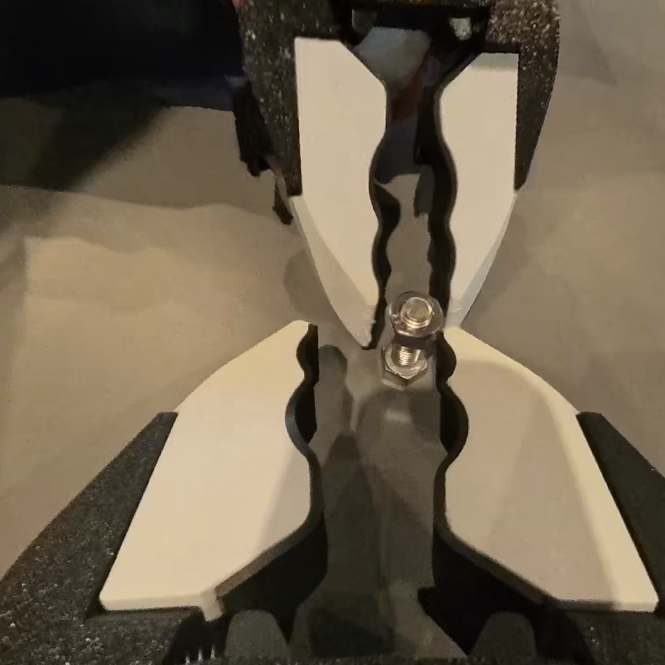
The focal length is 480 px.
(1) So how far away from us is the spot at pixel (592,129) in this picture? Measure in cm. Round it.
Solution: 25 centimeters
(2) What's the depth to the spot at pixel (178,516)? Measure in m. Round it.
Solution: 0.07 meters
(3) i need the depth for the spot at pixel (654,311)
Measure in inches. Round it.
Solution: 7 inches
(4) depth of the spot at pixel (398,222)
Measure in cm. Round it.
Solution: 21 centimeters
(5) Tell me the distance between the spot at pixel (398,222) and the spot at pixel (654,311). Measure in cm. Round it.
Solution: 11 centimeters
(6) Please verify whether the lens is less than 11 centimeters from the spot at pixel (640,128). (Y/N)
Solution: N
